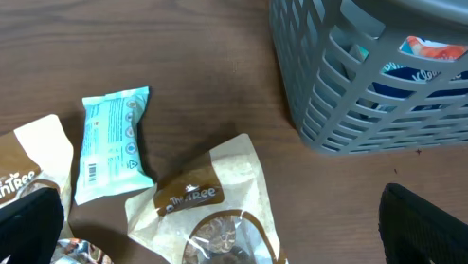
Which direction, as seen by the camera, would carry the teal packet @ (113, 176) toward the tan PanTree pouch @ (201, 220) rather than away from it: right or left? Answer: right
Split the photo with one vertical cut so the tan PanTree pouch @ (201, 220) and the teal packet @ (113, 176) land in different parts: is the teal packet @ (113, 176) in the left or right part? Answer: left
